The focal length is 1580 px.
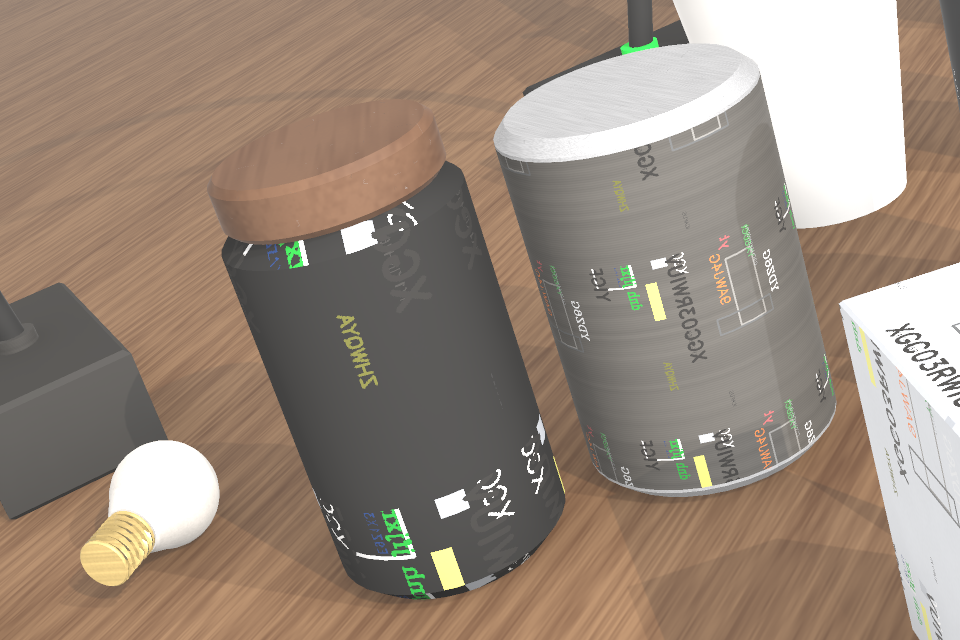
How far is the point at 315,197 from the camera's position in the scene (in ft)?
1.256

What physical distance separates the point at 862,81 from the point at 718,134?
6.95 inches

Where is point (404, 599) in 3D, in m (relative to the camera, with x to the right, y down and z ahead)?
(-0.021, 0.077, 0.438)

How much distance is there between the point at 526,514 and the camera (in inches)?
16.83

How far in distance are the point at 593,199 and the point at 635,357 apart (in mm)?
46

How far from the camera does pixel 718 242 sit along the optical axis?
0.408m

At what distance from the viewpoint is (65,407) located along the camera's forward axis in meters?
0.557

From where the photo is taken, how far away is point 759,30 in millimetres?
545

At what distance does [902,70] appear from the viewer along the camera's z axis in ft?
2.336

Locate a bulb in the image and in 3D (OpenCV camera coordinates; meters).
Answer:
[151, 509], at (-0.100, 0.058, 0.482)

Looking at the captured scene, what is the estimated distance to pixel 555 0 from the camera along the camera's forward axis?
1038 millimetres

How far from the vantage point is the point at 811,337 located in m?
0.438

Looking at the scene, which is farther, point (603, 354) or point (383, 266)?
point (603, 354)

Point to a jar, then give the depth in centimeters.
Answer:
[389,347], 39.7 centimeters

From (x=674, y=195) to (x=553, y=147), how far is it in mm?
33

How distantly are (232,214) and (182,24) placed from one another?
3.364 feet

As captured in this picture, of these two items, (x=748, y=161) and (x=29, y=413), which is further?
(x=29, y=413)

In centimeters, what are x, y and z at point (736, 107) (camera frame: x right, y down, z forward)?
(6.5, -5.4, 40.3)
